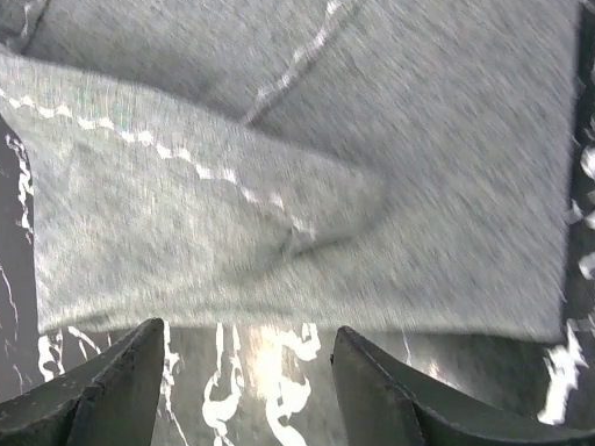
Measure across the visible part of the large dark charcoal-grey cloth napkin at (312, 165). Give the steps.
Physical span ≈ 25.8 cm
Edge pixels: (31, 165), (568, 165)
Span in pixels = 568 − 31 = 537 px
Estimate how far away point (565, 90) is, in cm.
15.4
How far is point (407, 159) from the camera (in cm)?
18.1
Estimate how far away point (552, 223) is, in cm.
16.5
